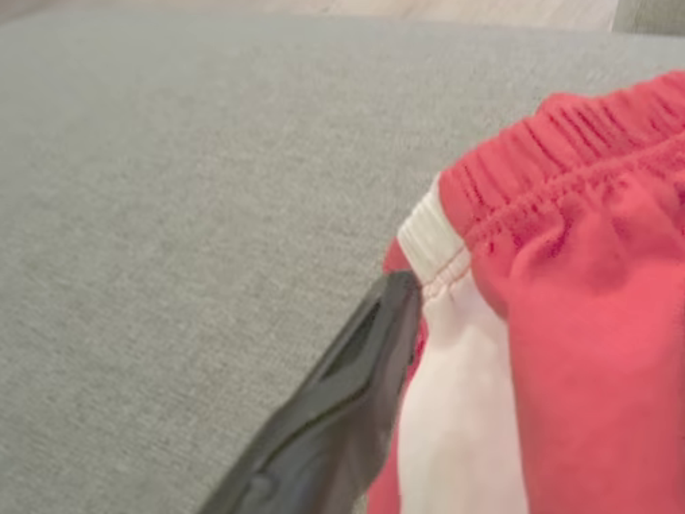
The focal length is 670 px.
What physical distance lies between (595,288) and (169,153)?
0.709ft

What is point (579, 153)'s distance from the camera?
117 millimetres

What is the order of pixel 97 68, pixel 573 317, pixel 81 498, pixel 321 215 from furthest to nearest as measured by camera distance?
pixel 97 68 > pixel 321 215 > pixel 81 498 > pixel 573 317

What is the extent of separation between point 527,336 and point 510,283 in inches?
0.43

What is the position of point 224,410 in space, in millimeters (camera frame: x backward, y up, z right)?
(-183, -38, -28)

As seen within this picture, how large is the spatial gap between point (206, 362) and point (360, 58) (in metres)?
0.164

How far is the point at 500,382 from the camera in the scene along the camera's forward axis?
0.381 ft

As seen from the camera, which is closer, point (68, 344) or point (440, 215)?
point (440, 215)

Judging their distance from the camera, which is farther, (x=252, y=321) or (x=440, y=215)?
(x=252, y=321)

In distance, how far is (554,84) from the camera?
0.237 meters

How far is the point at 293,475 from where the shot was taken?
7.6 cm

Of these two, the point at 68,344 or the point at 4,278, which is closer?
the point at 68,344

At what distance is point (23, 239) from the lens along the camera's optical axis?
0.911 feet

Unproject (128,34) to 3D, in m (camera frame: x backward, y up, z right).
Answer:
(-0.418, 0.126, -0.116)

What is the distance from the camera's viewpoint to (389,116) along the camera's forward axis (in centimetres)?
25.7

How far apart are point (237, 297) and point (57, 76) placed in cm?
24.5

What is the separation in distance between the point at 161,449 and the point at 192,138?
0.144 m

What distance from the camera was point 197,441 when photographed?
0.180 metres

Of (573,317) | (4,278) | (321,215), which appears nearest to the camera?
(573,317)

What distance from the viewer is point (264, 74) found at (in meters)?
0.317

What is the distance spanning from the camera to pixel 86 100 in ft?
1.170

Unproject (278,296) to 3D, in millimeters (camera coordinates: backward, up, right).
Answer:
(-204, -11, -17)

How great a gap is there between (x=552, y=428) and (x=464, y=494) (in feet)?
0.077
